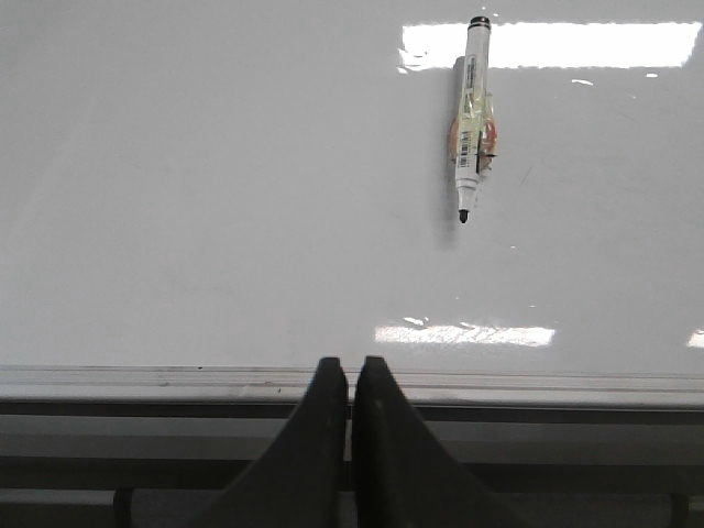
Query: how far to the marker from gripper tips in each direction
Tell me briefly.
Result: 0.078 m right, 0.009 m up and 0.234 m forward to reach the marker.
